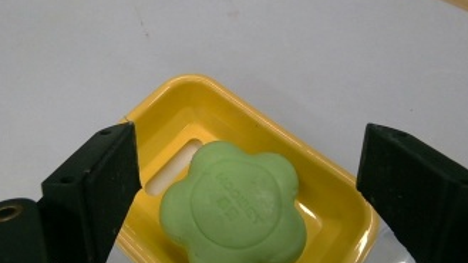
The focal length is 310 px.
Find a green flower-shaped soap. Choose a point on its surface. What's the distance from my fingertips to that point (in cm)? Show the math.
Where the fingertips would meet: pixel (245, 148), depth ≈ 11.2 cm
Green flower-shaped soap: pixel (234, 213), depth ≈ 12.8 cm
Ahead = object depth - fingertip depth = 12.8 - 11.2 = 1.6 cm
Right of the fingertips ≈ -0.4 cm
Down from the fingertips ≈ 2.8 cm
Total distance = sqrt(ahead^2 + right^2 + down^2) = sqrt(1.6^2 + (-0.4)^2 + 2.8^2) = 3.2 cm
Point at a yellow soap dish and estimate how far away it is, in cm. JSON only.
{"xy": [333, 195], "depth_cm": 15.2}
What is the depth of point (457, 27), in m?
0.24
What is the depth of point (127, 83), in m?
0.22
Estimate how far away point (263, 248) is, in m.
0.12
